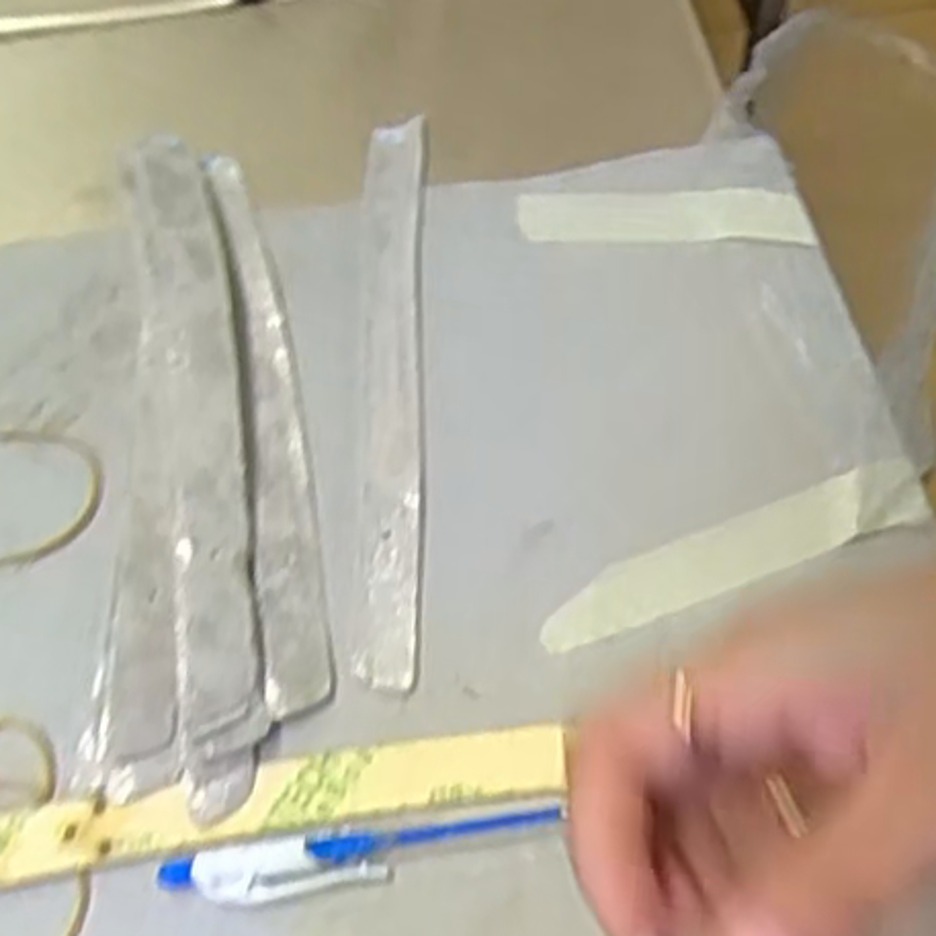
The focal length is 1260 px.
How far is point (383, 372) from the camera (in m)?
0.380
